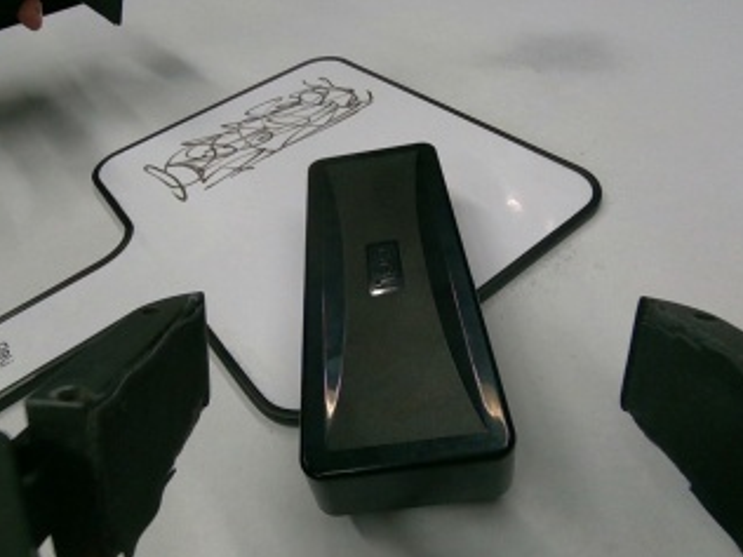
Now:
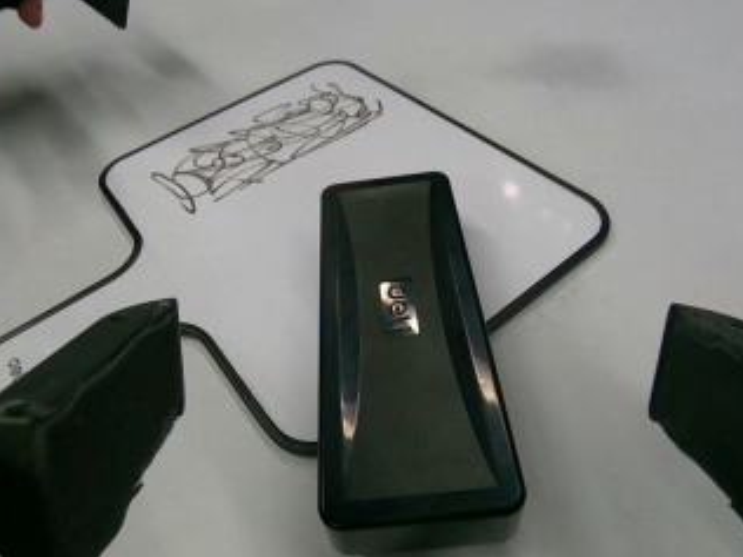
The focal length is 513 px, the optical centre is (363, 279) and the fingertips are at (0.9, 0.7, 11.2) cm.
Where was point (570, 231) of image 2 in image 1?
[561, 200]
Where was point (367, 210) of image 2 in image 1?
[354, 180]
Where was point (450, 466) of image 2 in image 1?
[436, 414]
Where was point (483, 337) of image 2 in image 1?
[471, 292]
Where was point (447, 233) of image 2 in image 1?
[434, 197]
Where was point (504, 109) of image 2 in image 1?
[494, 93]
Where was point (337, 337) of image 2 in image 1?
[321, 296]
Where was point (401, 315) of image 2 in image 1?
[386, 273]
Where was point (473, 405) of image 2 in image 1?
[460, 354]
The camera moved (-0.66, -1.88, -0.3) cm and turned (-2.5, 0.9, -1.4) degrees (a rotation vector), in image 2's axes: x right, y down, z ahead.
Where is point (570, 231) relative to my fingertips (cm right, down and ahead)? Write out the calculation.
In image 1: (561, 200)
Lens distortion: small
Without the rotation = (561, 200) rotated by (2.5, -0.9, 1.4) degrees = (555, 182)
Disparity in y = 182 - 231 = -49 px
Pixels from centre = 182 - 279 = -97 px
Depth = (focal length * move down - pixels from centre * move ahead) / disparity = (513 * (-1.88) - (-97) * (-0.3)) / (-49) = (-964.44 - 29.1) / (-49) = -993.54 / (-49) = 20.3 cm
Right of the camera = (x - centre x) * depth / focal length = (570 - 363) * 20.3 / 513 = 8.2 cm
Down from the camera = (y - centre y) * depth / focal length = (231 - 279) * 20.3 / 513 = -1.9 cm
Offset = (right, down, depth) - fingertips = (8.2, -1.9, 20.3) - (0.9, 0.7, 11.2) = (7.3, -2.6, 9.1) cm
Between the fingers? no
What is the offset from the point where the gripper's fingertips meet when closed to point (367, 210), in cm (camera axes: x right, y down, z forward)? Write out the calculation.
In image 1: (354, 180)
Lens distortion: small
Without the rotation = (354, 180) rotated by (2.5, -0.9, 1.4) degrees = (349, 156)
Disparity in y = 156 - 210 = -54 px
Pixels from centre = 156 - 279 = -123 px
Depth = (focal length * move down - pixels from centre * move ahead) / disparity = (513 * (-1.88) - (-123) * (-0.3)) / (-54) = (-964.44 - 36.9) / (-54) = -1001.34 / (-54) = 18.5 cm
Right of the camera = (x - centre x) * depth / focal length = (367 - 363) * 18.5 / 513 = 0.1 cm
Down from the camera = (y - centre y) * depth / focal length = (210 - 279) * 18.5 / 513 = -2.5 cm
Offset = (right, down, depth) - fingertips = (0.1, -2.5, 18.5) - (0.9, 0.7, 11.2) = (-0.8, -3.2, 7.3) cm
Between the fingers? no
